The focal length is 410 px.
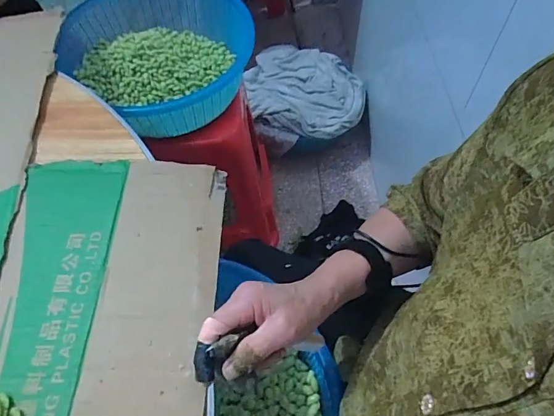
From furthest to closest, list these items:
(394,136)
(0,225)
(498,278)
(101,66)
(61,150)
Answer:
1. (394,136)
2. (101,66)
3. (61,150)
4. (0,225)
5. (498,278)

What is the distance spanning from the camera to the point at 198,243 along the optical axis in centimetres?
43.2

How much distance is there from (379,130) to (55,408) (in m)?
1.202

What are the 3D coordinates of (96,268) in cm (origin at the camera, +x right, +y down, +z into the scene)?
(-18.6, 6.3, 41.9)

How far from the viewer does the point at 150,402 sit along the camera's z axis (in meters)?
0.353

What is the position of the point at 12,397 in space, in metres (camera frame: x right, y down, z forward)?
(-0.233, 0.167, 0.359)

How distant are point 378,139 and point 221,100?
27.41 inches

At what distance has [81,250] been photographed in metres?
0.431

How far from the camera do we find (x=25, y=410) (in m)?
0.352

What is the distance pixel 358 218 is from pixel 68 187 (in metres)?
0.947

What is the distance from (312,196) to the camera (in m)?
1.334

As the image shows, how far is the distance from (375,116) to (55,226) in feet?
3.617

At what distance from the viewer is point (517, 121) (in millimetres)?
265

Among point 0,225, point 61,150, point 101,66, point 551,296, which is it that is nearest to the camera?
point 551,296

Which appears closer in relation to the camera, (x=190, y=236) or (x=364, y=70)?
(x=190, y=236)

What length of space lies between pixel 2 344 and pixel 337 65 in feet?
4.143

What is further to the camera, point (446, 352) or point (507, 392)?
point (446, 352)

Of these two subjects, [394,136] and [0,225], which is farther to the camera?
[394,136]

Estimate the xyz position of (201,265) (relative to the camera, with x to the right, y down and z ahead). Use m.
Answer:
(-0.078, 0.059, 0.419)

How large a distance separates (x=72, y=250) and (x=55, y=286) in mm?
40

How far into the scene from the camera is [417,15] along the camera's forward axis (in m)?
1.300

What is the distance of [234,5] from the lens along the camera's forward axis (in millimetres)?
857

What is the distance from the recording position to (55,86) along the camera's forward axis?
56.9 cm
